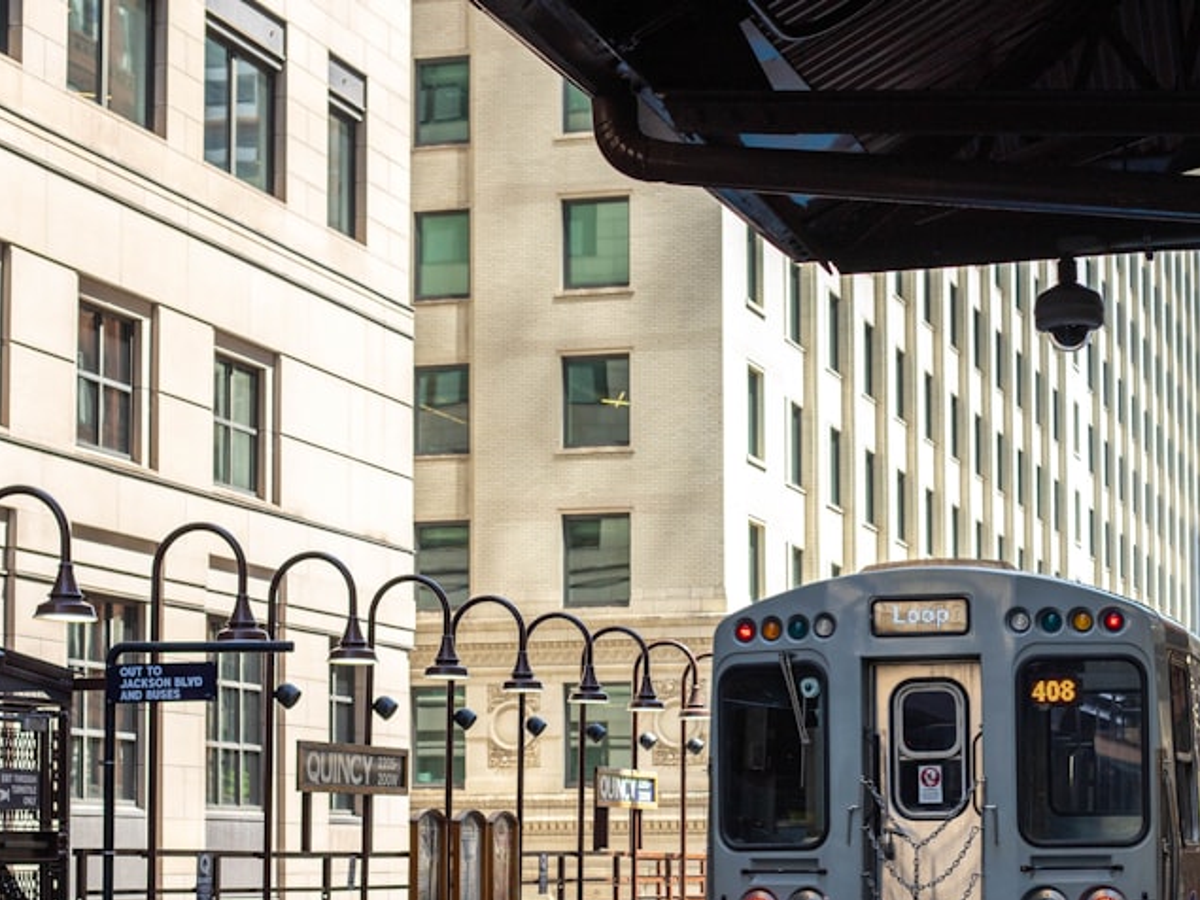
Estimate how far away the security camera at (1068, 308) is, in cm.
1056.2
